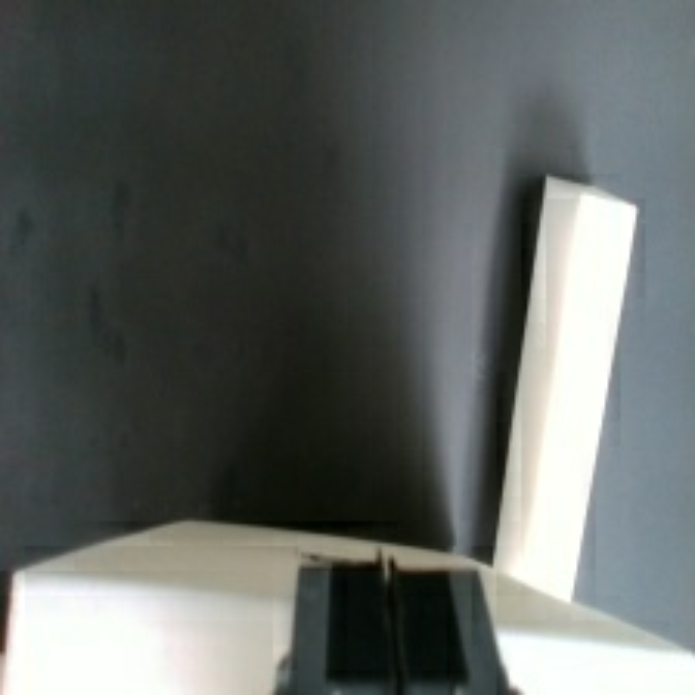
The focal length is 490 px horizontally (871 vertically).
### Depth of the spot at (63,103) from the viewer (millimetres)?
Approx. 184 millimetres.

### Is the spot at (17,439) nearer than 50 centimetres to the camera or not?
Yes.

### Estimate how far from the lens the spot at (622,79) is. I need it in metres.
Approx. 0.194 metres.

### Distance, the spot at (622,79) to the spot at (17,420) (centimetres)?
Approx. 25.8 centimetres.

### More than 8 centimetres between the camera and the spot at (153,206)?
Yes.

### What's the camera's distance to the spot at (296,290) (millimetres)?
Approx. 201 millimetres.

